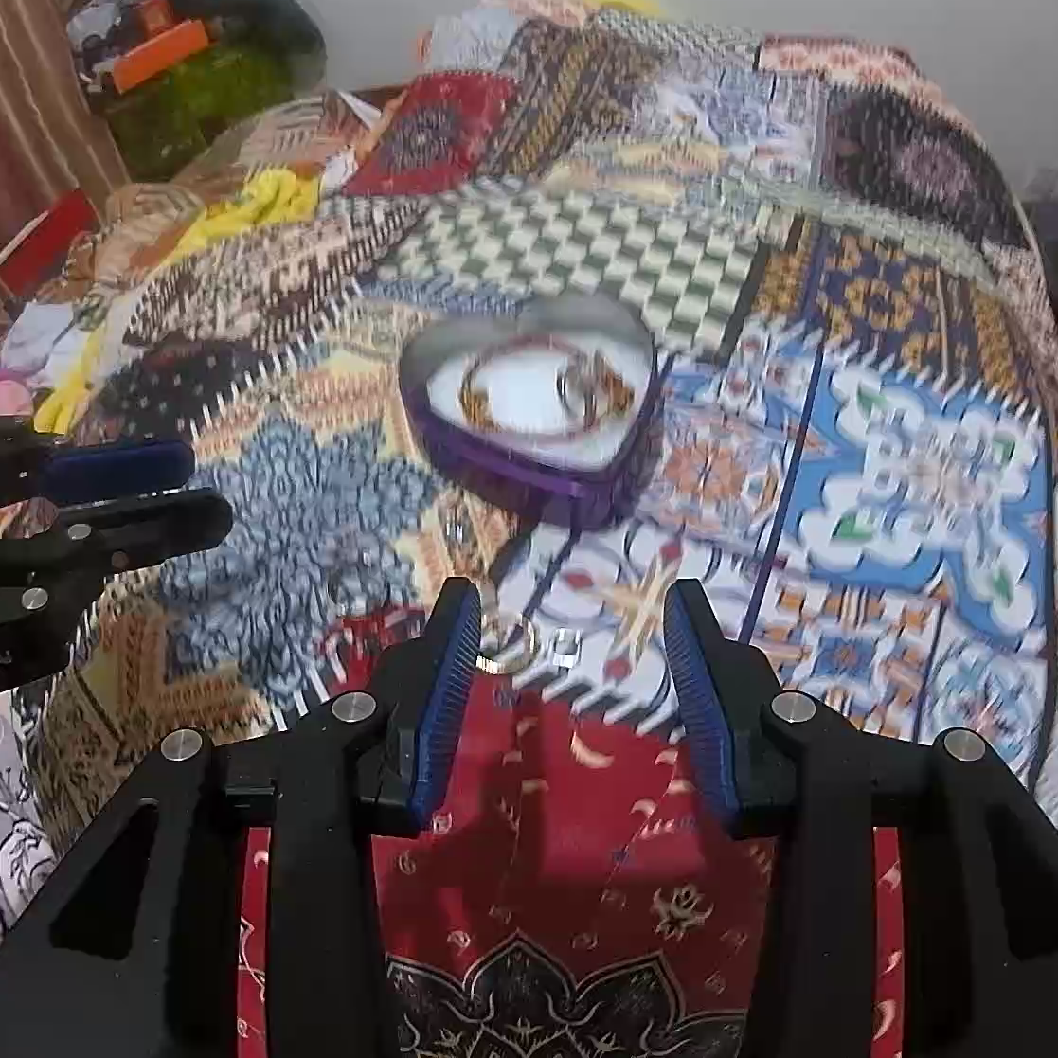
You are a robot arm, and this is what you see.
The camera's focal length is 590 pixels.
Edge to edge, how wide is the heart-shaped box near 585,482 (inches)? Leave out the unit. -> 3.5
